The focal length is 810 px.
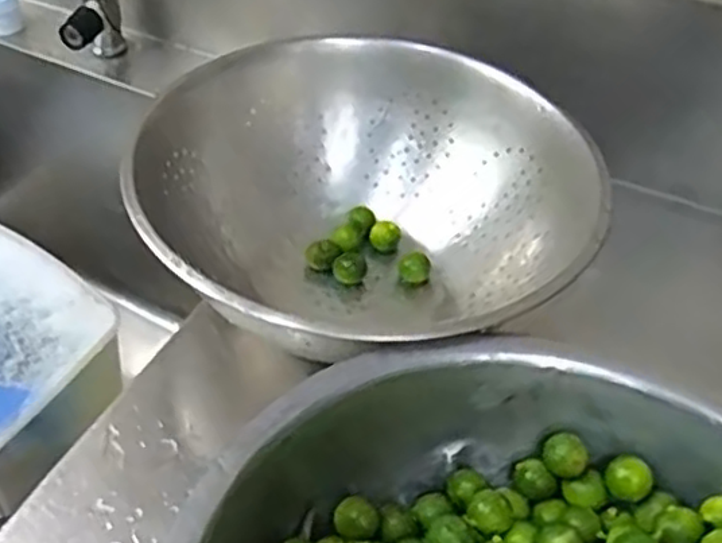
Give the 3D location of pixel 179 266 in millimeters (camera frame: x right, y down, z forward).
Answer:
(-109, -3, 478)

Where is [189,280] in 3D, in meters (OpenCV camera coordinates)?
(-0.103, 0.006, 0.476)

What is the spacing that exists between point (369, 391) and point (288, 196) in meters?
0.28

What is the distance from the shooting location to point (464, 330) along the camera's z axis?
47.0cm

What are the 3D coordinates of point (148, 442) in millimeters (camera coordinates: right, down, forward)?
(-145, 116, 539)

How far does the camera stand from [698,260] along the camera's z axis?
0.79 m

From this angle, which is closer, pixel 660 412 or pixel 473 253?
pixel 660 412

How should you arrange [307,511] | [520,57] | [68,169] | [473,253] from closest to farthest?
[307,511], [473,253], [520,57], [68,169]

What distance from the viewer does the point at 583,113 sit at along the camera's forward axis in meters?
0.81

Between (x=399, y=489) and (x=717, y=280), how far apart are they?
0.44m

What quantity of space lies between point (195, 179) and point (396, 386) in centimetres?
26.3

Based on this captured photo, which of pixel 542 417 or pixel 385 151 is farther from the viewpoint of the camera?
pixel 385 151

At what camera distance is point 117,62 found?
0.90 m

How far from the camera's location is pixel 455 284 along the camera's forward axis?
0.66 metres

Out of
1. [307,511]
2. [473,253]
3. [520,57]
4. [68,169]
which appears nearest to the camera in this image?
[307,511]

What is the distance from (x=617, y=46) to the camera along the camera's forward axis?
30.49 inches

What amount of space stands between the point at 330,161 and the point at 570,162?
204 mm

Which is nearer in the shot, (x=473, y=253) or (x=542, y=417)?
(x=542, y=417)

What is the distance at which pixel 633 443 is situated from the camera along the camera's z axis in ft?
1.62

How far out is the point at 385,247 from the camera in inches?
27.19

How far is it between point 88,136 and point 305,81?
0.48 m

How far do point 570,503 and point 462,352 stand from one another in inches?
4.34

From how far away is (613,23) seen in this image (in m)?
0.77
